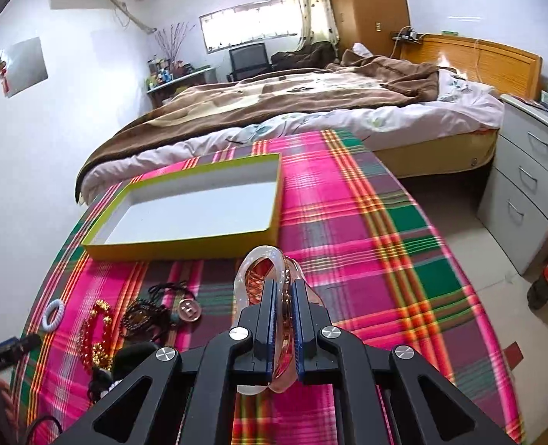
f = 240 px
The distance from the camera to the black clip located at (133,357) is 5.3 in.
The depth at the round button-like charm located at (188,310) is 7.0 in.
The yellow-green box located at (191,244) sits 8.4 in from the camera.
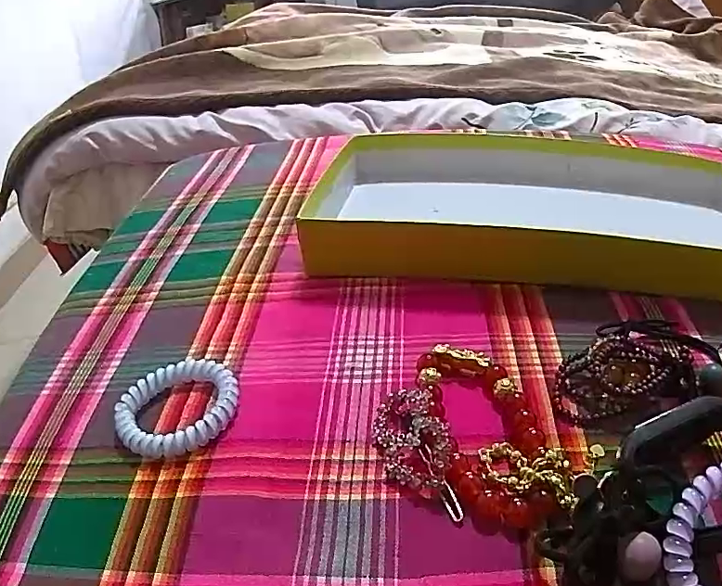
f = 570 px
The distance from the camera to the rhinestone clip located at (419,445) is 7.5 in.
The depth at the yellow box located at (553,267) is 10.9 in.
The spot at pixel (21,26) sits 58.0 in from the camera.
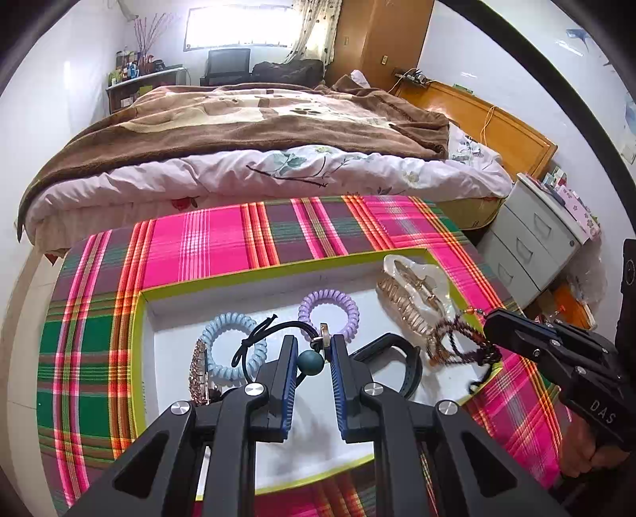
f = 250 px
The distance from the camera to the sparkly clip located at (200,368) is 5.4 in.
The depth at the bed located at (258,131) is 24.1 in.
The spot at pixel (305,461) sits 5.1 in from the camera.
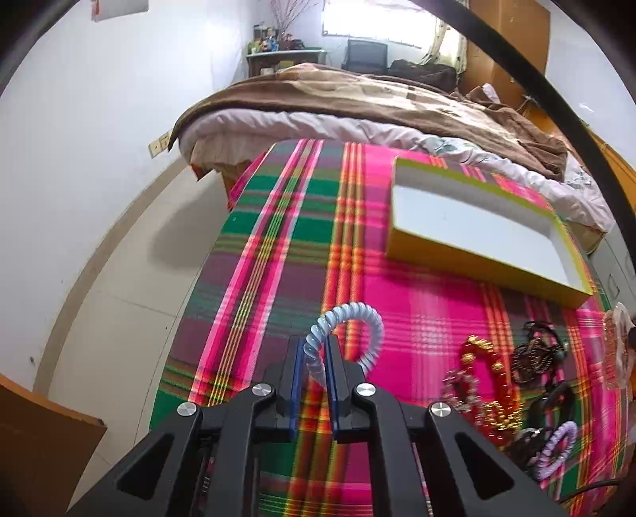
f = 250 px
The distance from the camera to the bench located at (278,247) is 8.5 in.
The depth at the spot at pixel (472,197) is 10.4 in.
The spot at pixel (334,296) sits 7.3 in from the camera.
